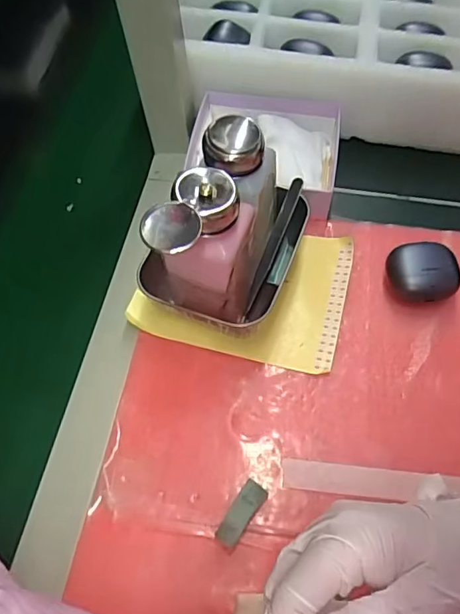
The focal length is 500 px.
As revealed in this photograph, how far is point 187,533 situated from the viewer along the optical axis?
324 millimetres

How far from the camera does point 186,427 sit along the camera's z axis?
360 mm

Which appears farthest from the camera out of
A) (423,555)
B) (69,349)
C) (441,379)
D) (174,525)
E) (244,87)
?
(69,349)

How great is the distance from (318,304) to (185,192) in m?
0.16

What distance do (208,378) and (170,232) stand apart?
137 mm

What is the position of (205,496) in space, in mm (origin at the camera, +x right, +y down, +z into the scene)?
(-16, 127, 335)

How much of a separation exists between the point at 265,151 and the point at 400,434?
0.22 metres

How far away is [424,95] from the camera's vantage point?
44.0 cm

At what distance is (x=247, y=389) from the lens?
0.37 metres

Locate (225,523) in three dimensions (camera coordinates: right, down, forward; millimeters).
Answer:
(-2, 136, 316)

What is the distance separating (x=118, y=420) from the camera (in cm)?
36.3

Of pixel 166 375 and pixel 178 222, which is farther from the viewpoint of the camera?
pixel 166 375

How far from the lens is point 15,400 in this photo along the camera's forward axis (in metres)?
0.82

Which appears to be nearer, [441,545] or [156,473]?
[441,545]

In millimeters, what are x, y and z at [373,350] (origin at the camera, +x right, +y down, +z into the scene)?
(113, 34, 383)

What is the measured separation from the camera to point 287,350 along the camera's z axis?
383 mm

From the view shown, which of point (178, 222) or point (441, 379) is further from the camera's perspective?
point (441, 379)

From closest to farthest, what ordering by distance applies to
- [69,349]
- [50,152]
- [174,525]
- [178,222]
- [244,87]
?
[178,222] → [174,525] → [244,87] → [50,152] → [69,349]

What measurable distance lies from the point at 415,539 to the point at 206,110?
1.362 ft

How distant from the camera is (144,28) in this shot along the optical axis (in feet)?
1.38

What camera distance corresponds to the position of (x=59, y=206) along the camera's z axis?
71.0 cm

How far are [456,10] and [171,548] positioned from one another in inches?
22.29

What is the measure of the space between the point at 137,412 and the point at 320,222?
226 mm
